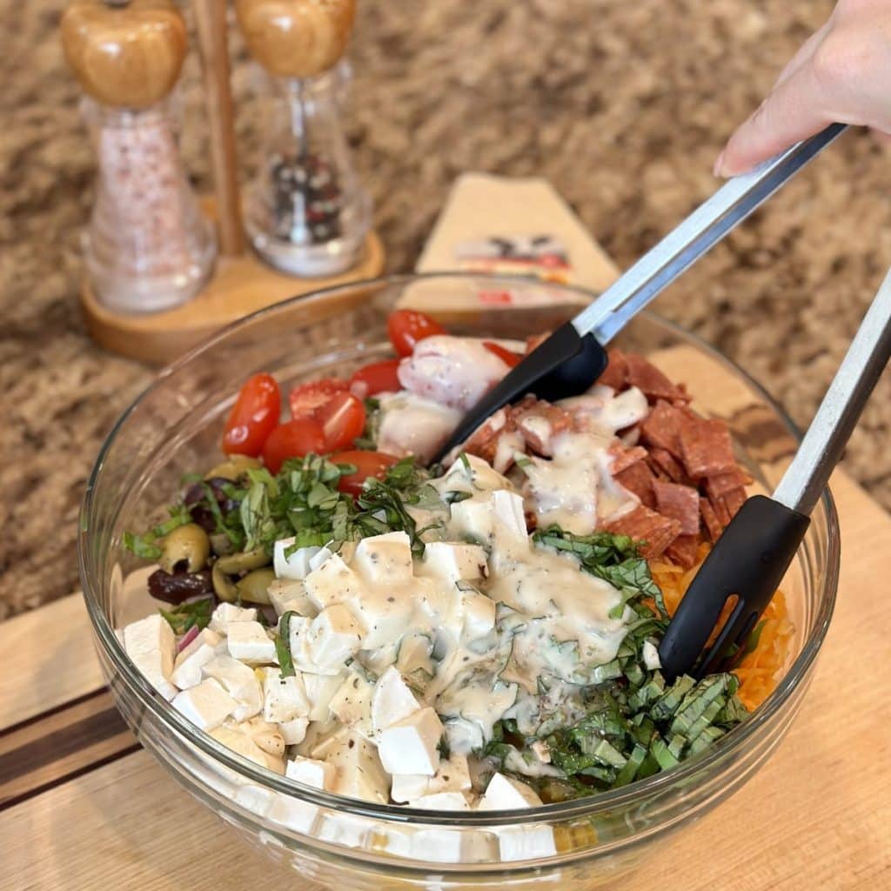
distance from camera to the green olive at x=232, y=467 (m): 0.670
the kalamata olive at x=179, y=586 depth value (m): 0.631
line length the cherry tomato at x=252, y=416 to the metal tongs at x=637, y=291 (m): 0.161
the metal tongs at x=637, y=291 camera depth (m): 0.640
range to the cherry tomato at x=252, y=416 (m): 0.685
